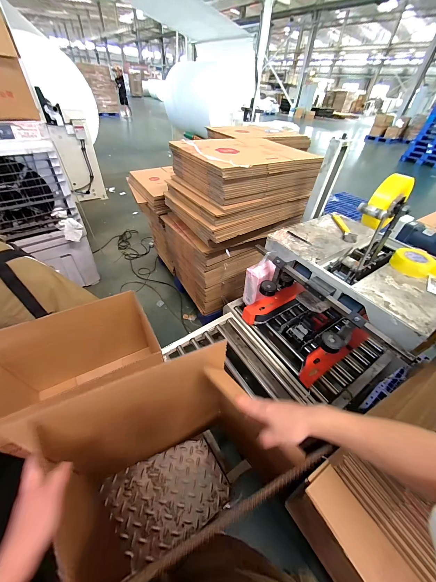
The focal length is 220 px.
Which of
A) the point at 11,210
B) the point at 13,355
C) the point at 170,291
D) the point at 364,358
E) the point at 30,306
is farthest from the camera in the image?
the point at 170,291

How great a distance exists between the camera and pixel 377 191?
722mm

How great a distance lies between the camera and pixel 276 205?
121.5cm

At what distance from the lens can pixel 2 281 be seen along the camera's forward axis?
58.1 centimetres

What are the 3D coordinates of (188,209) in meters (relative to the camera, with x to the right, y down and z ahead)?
(-0.158, -0.432, 1.178)

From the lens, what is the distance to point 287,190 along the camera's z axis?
1.203 metres

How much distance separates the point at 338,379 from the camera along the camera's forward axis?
0.978 meters

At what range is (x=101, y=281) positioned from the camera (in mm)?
2030

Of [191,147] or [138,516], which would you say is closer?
[138,516]

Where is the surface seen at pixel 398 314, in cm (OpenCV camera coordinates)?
(58.7, 7.6, 71.9)

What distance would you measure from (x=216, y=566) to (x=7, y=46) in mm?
2201

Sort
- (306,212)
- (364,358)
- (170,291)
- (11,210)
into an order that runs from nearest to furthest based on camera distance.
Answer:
1. (364,358)
2. (306,212)
3. (11,210)
4. (170,291)

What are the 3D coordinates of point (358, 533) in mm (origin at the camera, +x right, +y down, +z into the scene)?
(344, 590, 539)

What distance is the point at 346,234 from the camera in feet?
3.416

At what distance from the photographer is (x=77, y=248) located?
1746 mm

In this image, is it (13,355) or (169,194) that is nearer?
(13,355)

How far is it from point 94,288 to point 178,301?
2.471 ft

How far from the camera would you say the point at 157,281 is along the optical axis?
6.889ft

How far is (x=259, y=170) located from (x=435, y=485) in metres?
1.089

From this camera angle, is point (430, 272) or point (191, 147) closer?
point (430, 272)

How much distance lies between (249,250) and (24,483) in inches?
50.01

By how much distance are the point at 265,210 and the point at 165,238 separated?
0.896m

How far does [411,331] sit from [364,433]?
21.58 inches
